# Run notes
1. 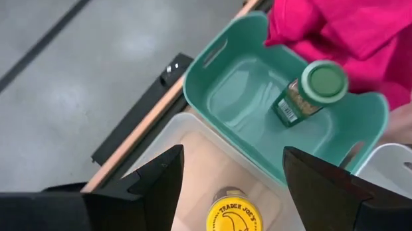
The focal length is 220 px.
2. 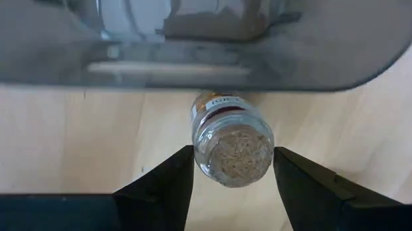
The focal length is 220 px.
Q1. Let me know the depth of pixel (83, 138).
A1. 14.7 centimetres, roughly.

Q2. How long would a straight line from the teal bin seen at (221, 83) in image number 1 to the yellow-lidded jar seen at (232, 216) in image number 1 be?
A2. 19.3 centimetres or so.

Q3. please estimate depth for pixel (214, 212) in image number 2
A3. 18.0 centimetres from the camera.

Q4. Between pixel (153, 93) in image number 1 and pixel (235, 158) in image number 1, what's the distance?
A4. ~48.7 centimetres

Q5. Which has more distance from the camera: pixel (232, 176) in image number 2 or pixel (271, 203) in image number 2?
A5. Pixel (271, 203) in image number 2 is further away.

